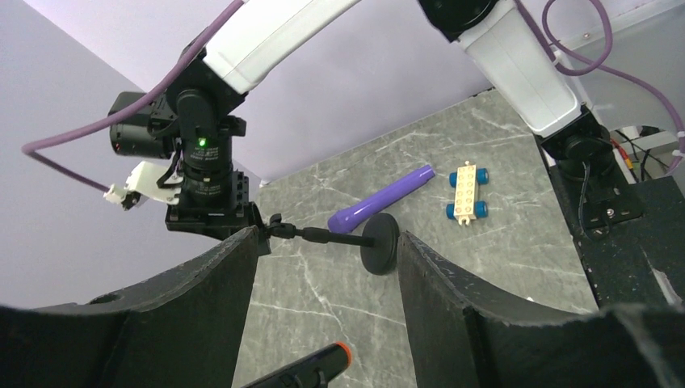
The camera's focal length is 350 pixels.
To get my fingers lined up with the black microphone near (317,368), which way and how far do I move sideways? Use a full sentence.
The lateral shift required before the jaws line up with the black microphone near (317,368) is 1.6 centimetres to the left.
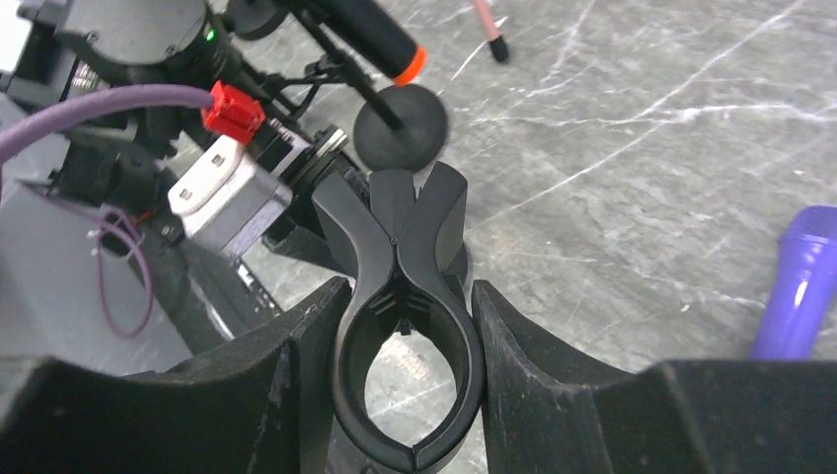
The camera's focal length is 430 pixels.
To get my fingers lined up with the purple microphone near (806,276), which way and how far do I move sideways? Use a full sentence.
The lateral shift required before the jaws line up with the purple microphone near (806,276) is 29.2 centimetres to the right.
